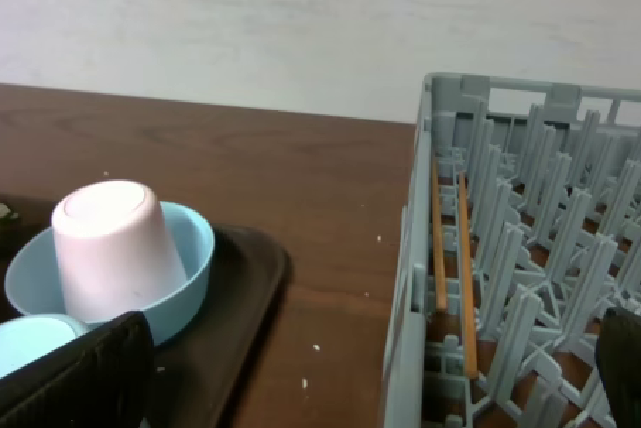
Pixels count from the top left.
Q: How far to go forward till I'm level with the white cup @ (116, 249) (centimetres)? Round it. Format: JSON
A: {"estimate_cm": 14}
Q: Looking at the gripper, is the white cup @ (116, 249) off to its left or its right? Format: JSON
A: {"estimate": "left"}
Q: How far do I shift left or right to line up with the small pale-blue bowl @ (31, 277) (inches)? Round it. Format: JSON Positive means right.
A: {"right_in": -8}
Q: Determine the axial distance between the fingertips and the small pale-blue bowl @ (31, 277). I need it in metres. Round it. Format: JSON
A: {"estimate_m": 0.15}
